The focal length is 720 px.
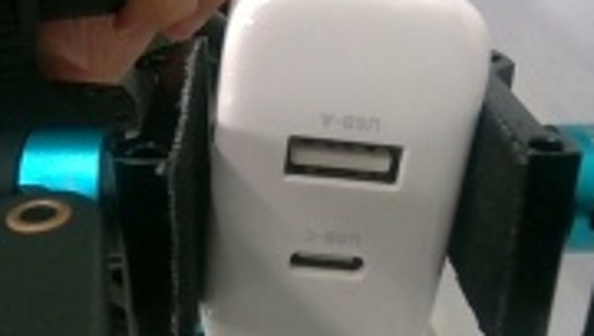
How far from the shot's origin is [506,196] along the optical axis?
75 mm

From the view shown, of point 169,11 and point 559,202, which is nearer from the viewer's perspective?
point 559,202

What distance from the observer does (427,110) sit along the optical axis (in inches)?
3.23

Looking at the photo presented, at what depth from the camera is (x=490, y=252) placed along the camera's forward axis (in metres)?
0.08

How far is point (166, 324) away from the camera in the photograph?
3.43 inches

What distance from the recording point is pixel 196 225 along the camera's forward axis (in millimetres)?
88

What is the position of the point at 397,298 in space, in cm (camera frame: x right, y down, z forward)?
(1.3, 1.6, 9.2)

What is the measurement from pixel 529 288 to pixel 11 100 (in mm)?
113

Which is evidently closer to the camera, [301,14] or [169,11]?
[301,14]

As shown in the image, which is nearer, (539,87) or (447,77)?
(447,77)

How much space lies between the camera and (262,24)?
0.08m

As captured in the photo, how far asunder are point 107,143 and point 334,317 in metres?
0.04

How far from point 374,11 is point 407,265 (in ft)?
0.10

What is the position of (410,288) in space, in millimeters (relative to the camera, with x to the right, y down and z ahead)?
(14, 15, 92)

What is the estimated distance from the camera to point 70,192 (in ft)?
0.25

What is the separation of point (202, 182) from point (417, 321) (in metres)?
0.03

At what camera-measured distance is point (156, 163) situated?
0.266 ft

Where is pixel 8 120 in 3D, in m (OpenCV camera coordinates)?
(-0.058, -0.010, 0.141)

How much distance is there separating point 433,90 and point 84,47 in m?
0.13

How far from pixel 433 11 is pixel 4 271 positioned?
52 mm

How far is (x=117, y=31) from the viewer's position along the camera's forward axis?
7.57 inches
